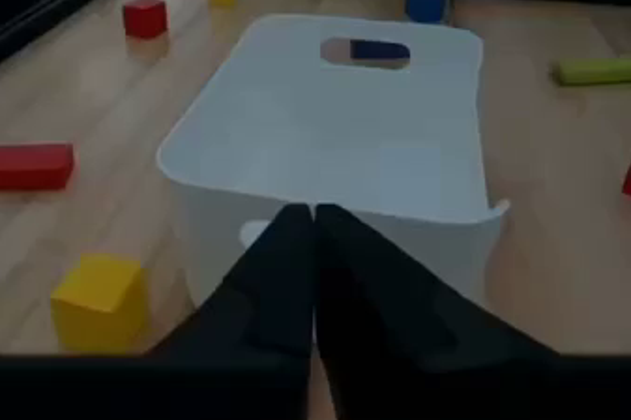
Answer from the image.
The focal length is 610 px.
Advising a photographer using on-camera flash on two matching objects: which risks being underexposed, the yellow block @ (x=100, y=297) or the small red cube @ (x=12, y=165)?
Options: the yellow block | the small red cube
the small red cube
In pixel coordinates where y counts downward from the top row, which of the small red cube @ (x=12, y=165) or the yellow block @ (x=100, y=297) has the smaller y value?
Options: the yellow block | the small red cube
the small red cube
